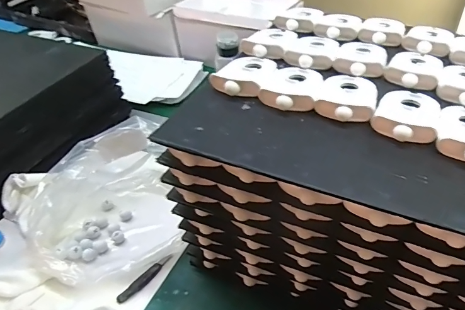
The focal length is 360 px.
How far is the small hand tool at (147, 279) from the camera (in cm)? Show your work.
Edges: (117, 303), (171, 255)
Physical span across the view: about 9.3 cm
Span in the image = sqrt((171 - 117)^2 + (303 - 255)^2) = 72 px
Depth = focal length * physical span / span in the image = 360 * 9.3 / 72 = 46.5 cm
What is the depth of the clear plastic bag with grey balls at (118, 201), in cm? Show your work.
Edges: (110, 128), (142, 272)
Physical span across the view: about 20.6 cm
Span in the image = sqrt((142 - 110)^2 + (272 - 128)^2) = 148 px
Depth = focal length * physical span / span in the image = 360 * 20.6 / 148 = 50.1 cm
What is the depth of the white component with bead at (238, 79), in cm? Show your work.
Edges: (209, 76), (269, 76)
Physical span across the view: about 6.6 cm
Span in the image = 269 - 209 = 60 px
Depth = focal length * physical span / span in the image = 360 * 6.6 / 60 = 39.6 cm
